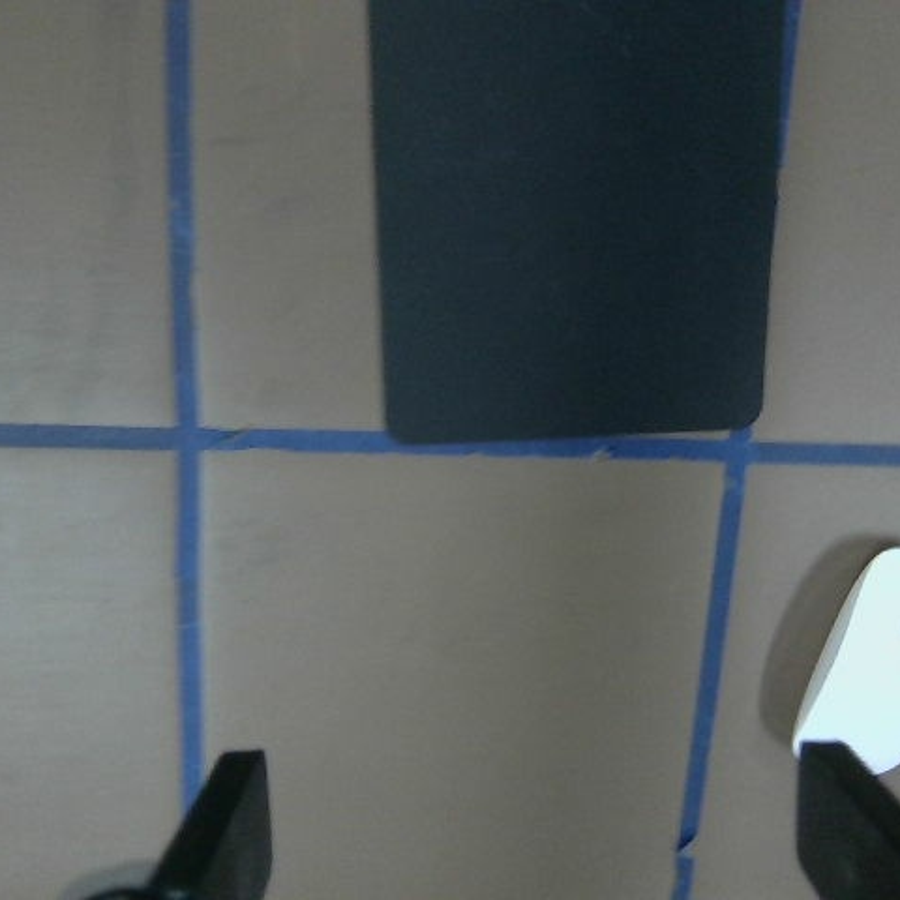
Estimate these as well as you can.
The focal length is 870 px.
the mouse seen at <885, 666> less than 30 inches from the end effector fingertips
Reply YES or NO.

YES

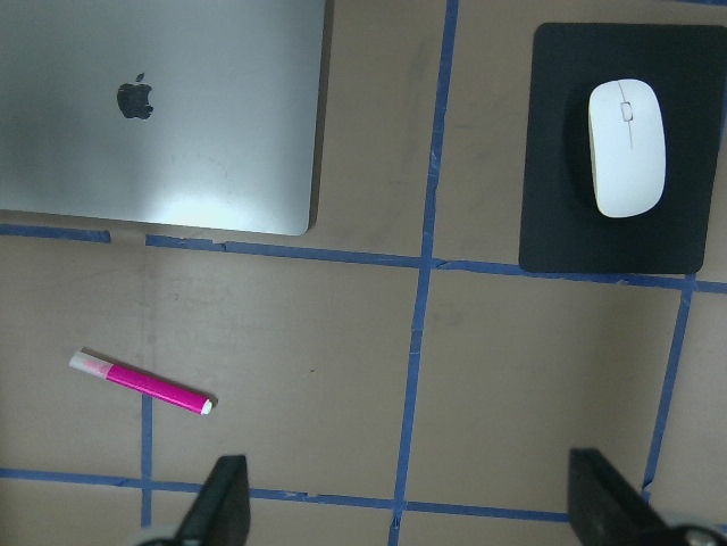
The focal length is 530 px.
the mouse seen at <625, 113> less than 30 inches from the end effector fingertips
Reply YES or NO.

YES

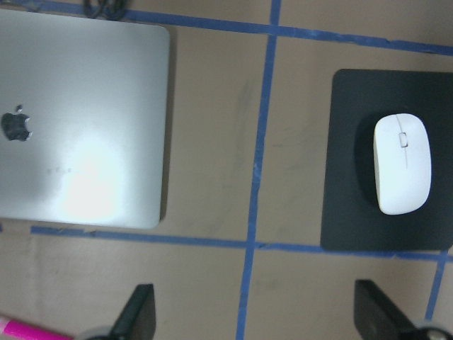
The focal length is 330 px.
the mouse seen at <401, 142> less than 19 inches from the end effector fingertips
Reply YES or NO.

YES

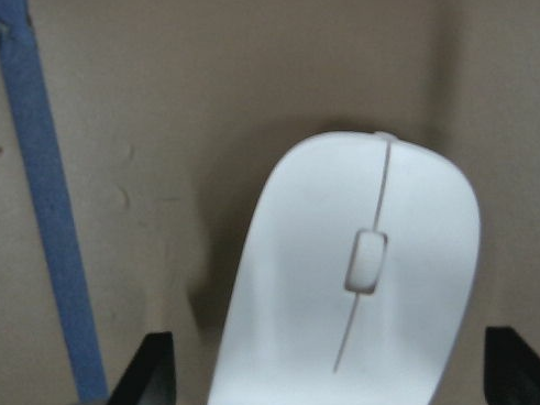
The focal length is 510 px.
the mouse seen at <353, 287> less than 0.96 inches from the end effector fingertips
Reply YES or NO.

NO

